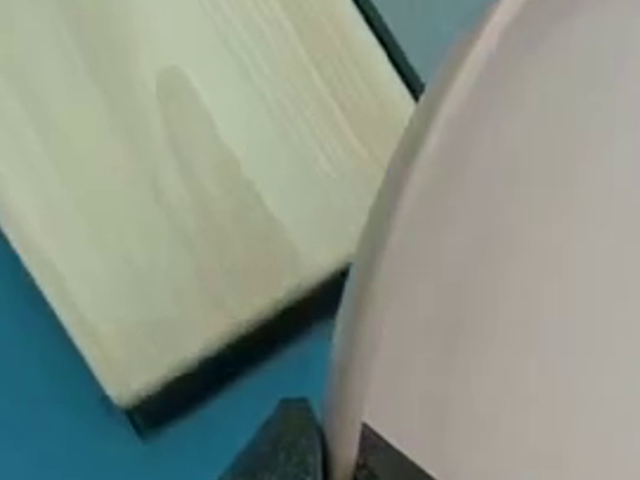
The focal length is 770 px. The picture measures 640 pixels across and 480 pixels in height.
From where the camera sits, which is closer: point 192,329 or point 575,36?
point 575,36

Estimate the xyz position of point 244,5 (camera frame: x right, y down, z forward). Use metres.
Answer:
(-0.036, -0.108, 0.361)

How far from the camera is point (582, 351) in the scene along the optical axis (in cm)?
13.0

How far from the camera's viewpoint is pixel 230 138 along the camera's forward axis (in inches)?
13.74

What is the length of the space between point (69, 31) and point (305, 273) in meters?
0.15

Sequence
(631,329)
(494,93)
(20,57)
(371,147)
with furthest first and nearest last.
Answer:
(371,147) → (20,57) → (631,329) → (494,93)

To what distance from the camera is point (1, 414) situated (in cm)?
33.7

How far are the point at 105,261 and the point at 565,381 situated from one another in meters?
0.23

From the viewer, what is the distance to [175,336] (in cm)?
32.7

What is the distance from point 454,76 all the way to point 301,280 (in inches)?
10.09

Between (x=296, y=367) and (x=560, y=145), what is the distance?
0.918 ft

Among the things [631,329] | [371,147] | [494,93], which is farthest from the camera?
[371,147]

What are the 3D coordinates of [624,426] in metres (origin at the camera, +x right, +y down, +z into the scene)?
(0.052, 0.032, 0.135)

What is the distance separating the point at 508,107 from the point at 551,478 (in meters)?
0.06

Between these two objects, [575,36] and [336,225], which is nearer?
[575,36]

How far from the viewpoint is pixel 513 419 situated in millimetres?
125

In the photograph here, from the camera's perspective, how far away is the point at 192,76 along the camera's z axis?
348mm

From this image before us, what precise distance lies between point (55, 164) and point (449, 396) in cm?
25.0

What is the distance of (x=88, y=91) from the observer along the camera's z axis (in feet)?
1.09

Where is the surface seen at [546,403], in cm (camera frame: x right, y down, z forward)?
(3.7, 2.7, 12.8)

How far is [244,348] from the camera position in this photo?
35.6cm

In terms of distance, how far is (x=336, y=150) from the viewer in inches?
14.34

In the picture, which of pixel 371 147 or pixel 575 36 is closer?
pixel 575 36
